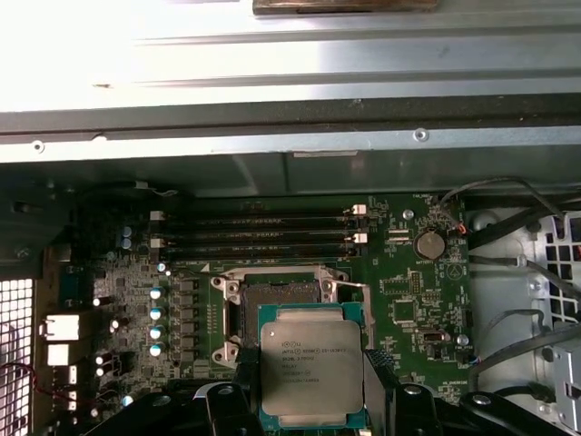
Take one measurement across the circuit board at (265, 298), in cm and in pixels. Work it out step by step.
Actual span ≈ 27.0 cm
Edges: (113, 298), (468, 298)
Span in the image = 468 - 113 = 355 px
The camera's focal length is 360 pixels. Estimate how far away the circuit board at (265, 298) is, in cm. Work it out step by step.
Depth = focal length · actual span / span in the image = 360 · 27.0 / 355 = 27.4 cm
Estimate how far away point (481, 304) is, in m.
0.280
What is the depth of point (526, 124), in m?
0.125
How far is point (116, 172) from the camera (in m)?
0.200
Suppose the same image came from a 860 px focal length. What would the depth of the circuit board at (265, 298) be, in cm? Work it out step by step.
Depth = focal length · actual span / span in the image = 860 · 27.0 / 355 = 65.4 cm
